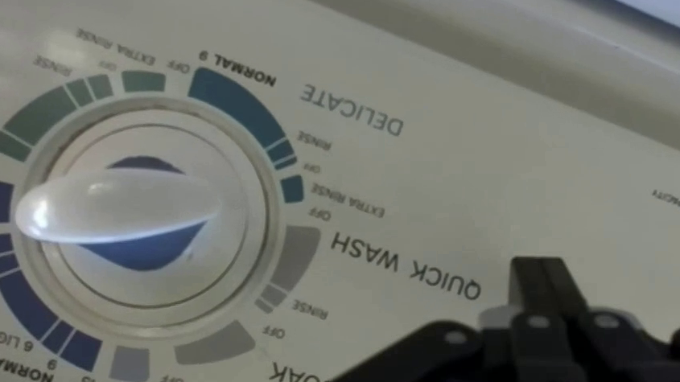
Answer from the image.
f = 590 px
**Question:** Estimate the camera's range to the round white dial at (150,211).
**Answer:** Looks like 14.3cm.

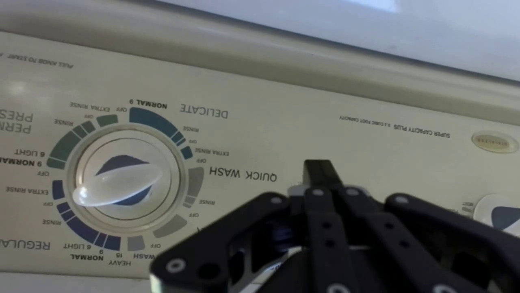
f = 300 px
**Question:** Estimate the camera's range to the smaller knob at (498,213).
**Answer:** Looks like 23.9cm.

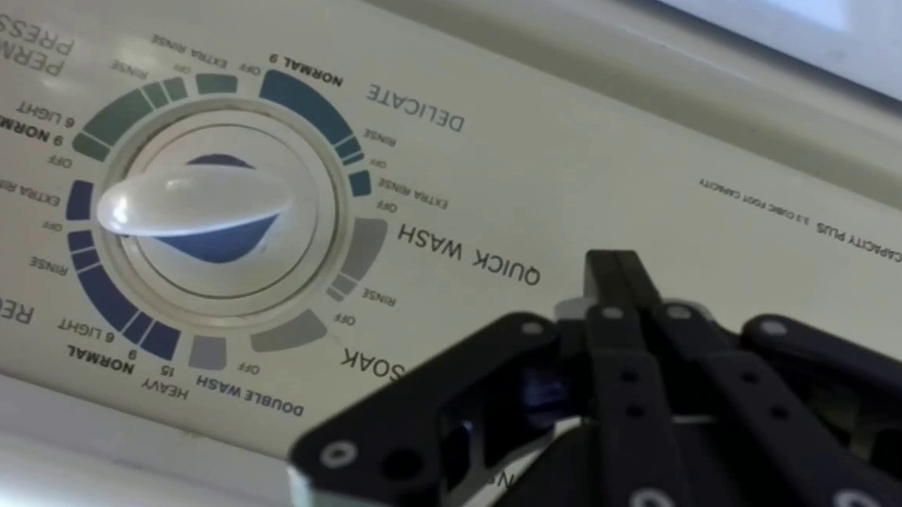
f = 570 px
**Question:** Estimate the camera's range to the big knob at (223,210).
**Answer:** Looks like 14.7cm.

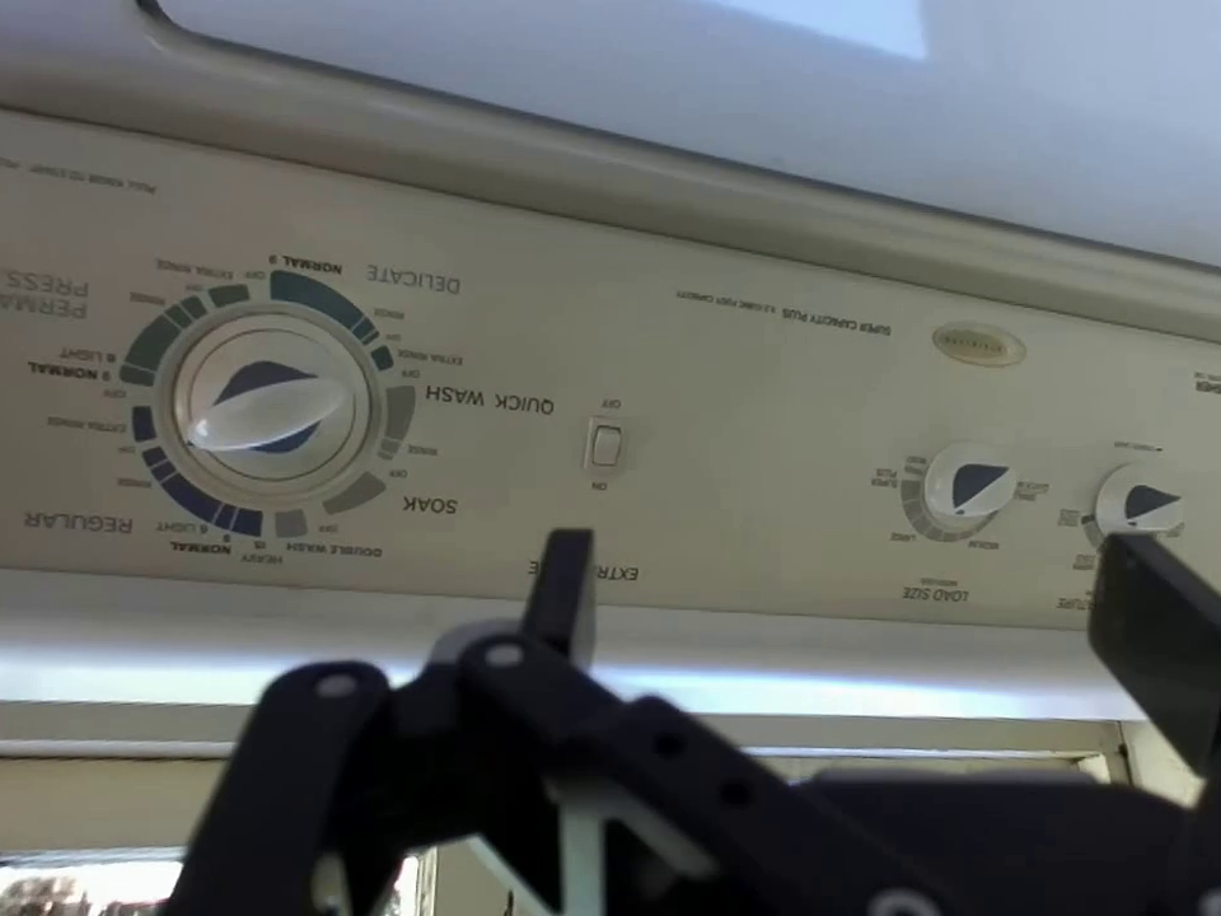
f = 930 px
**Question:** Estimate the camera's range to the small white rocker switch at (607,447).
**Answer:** Looks like 36.5cm.

